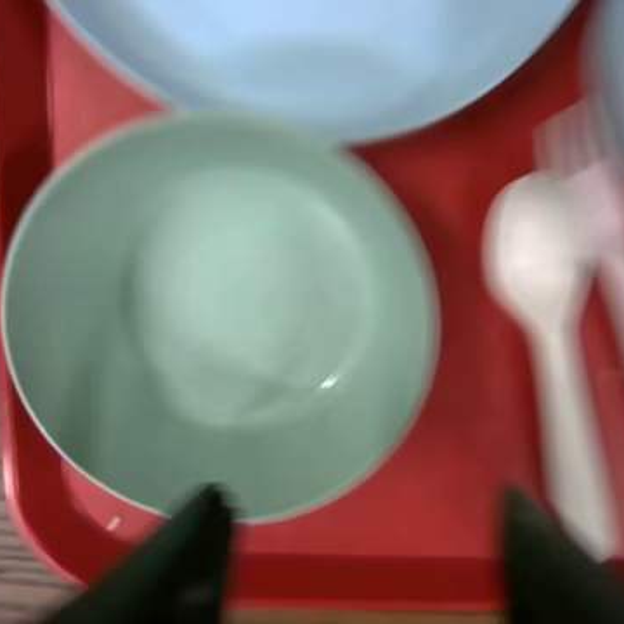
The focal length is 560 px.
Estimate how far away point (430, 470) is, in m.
0.227
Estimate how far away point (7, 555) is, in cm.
22.3
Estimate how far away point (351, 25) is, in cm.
18.7
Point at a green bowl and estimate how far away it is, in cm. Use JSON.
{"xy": [217, 297], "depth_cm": 19.6}
